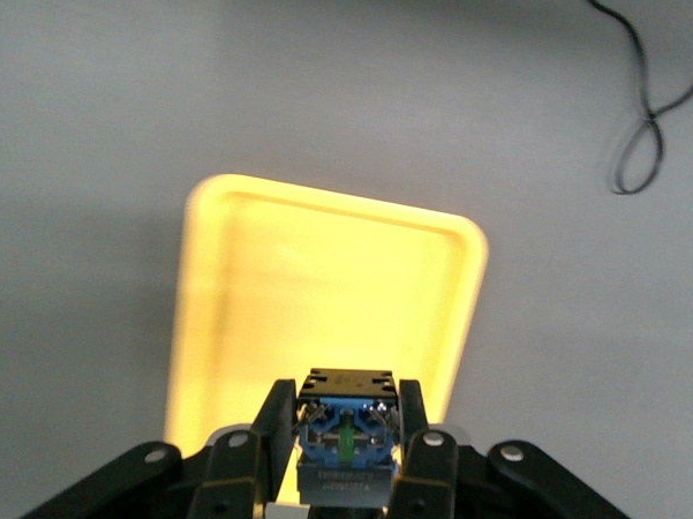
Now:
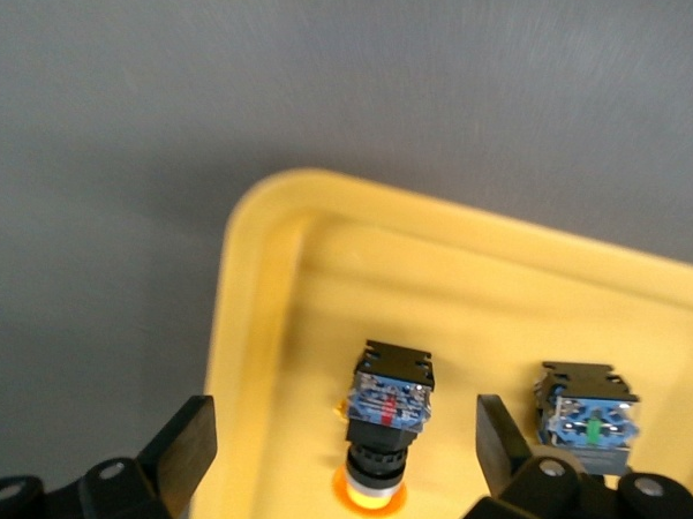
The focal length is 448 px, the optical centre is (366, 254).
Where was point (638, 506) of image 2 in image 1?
on the gripper
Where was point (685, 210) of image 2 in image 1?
[395, 184]
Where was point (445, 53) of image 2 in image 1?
[278, 120]
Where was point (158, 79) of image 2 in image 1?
[139, 136]
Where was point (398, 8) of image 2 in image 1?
[254, 101]
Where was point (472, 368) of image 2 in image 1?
[311, 272]
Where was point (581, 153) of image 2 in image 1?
[345, 162]
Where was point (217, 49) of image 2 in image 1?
[169, 121]
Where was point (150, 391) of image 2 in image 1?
[136, 308]
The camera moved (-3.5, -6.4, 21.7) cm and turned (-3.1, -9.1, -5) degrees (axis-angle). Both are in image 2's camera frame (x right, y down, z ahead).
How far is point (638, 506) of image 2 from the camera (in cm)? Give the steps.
Match in image 1: it moves with the camera, so can't triangulate
Depth: about 8.9 cm
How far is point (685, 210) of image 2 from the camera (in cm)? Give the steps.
Match in image 1: (395, 184)
Lens distortion: small
With the camera's turn undone = (395, 184) rotated by (3.1, 9.1, 5) degrees = (476, 163)
Parallax in x = 476 - 685 = -209 px
Pixels from centre = 476 - 366 = 110 px
Depth = (focal length * move right - pixels from centre * move ahead) / parallax = (448 * (-3.5) - 110 * 21.7) / (-209) = (-1568 - 2387) / (-209) = -3955 / (-209) = 18.9 cm
